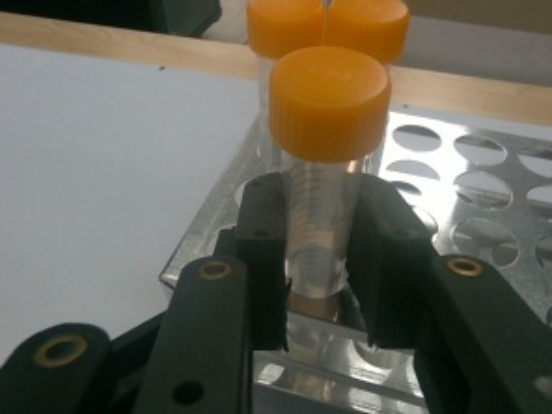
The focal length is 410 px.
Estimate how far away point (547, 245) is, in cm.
12.0
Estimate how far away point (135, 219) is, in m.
0.224
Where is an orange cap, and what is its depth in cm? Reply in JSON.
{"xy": [329, 81], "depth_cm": 5.9}
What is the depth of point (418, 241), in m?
0.073
